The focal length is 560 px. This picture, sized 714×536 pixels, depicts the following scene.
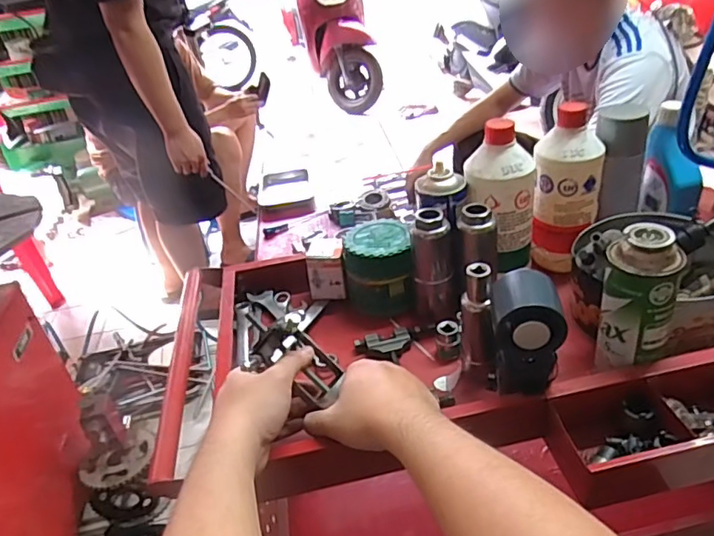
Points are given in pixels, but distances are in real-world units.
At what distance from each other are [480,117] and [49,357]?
1.394 meters

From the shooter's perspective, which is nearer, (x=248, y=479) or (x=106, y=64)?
(x=248, y=479)

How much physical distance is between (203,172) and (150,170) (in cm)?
20.4

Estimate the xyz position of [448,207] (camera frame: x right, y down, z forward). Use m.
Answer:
(0.114, -0.075, 0.694)

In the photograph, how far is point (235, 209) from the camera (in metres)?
2.233

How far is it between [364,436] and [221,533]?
15.9 centimetres

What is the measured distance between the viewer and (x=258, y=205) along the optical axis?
240.3 cm

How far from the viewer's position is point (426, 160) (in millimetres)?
1786

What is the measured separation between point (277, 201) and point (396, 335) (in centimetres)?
180.7

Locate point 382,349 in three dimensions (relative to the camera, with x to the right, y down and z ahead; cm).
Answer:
(3.1, 10.0, 68.1)

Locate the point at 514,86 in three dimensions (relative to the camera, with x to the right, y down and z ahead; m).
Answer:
(0.498, -0.571, 1.745)

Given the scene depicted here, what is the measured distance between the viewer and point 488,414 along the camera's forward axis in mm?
555

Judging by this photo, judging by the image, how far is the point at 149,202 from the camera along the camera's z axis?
1.791m

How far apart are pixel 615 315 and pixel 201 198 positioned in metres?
1.463

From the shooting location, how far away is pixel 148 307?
2.036 meters

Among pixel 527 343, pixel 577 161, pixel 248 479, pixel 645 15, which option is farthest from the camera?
pixel 645 15

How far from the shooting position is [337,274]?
758 millimetres

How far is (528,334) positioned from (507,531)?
200mm

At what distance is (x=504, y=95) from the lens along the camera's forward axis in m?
1.762

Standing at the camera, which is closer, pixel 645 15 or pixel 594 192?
pixel 594 192

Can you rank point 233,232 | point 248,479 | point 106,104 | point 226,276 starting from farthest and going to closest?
point 233,232 → point 106,104 → point 226,276 → point 248,479

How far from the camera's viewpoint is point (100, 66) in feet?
5.022
